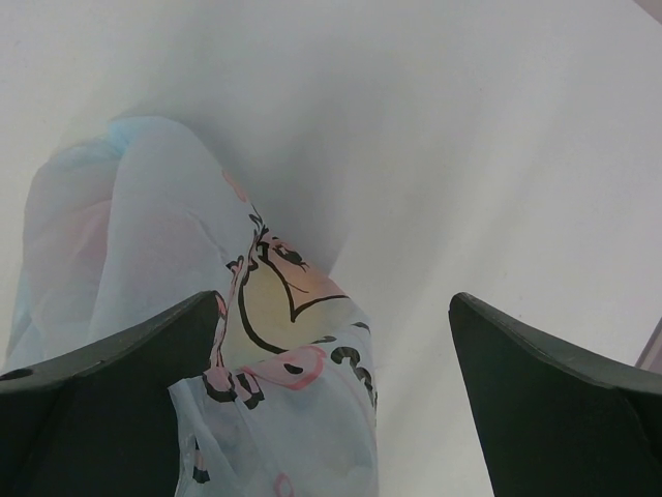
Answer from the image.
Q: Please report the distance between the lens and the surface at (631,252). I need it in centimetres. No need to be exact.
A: That's 40 centimetres.
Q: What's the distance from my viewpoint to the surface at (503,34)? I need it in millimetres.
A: It's 344 millimetres away.
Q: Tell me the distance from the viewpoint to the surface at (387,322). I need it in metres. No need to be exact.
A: Approximately 0.35 metres.
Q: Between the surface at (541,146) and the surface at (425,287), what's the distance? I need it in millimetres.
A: They're about 163 millimetres apart.
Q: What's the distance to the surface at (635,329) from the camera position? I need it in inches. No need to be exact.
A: About 16 inches from the camera.
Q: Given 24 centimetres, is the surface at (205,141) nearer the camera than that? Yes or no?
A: no
